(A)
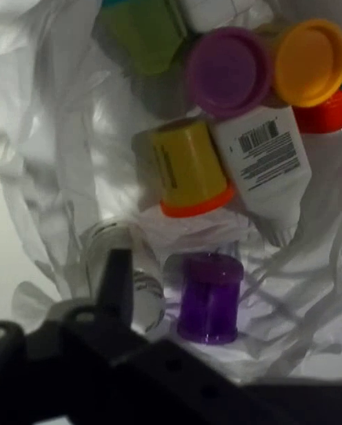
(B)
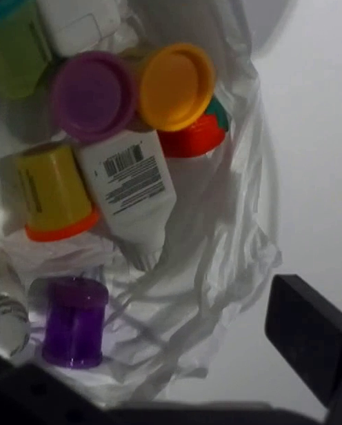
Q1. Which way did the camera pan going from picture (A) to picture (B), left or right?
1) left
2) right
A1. 2

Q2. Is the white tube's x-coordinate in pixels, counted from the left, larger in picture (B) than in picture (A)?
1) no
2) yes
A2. 1

